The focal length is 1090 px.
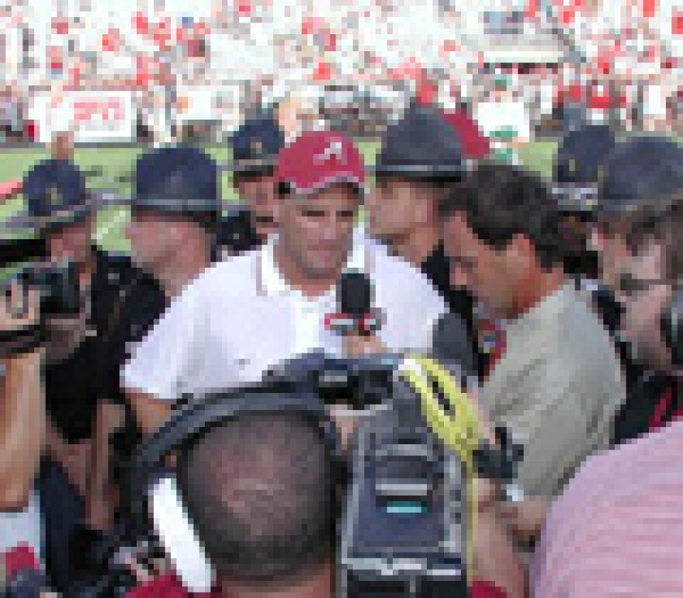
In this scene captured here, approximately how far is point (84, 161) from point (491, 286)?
652 inches

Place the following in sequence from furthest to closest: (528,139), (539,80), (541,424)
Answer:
(539,80) → (528,139) → (541,424)

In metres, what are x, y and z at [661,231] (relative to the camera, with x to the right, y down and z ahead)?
(0.61, -0.13, 2.07)

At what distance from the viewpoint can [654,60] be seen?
95.2 feet

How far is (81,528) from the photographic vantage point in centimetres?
302

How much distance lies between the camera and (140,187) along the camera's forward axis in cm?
318

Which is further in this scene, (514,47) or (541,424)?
(514,47)

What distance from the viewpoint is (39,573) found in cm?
223

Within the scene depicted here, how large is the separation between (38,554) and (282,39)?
28.7 metres

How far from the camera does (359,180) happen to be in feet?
8.73

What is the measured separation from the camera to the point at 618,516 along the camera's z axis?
3.21 feet

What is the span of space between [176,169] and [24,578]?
1.58m

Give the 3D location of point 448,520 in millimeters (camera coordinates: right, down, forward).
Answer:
(105, 217, 1070)

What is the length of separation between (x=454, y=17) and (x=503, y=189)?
98.0 ft

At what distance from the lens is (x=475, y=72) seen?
29.2 metres

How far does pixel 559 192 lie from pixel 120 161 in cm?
1611

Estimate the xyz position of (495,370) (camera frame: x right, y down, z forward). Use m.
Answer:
(0.34, 0.16, 2.44)

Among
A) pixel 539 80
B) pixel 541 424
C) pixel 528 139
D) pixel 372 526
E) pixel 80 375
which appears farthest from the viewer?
pixel 539 80

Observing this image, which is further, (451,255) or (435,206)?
(435,206)

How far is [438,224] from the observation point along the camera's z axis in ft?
11.5

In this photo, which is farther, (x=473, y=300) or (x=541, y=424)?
(x=473, y=300)

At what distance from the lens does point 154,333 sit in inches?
104

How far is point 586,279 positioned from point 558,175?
2.88ft
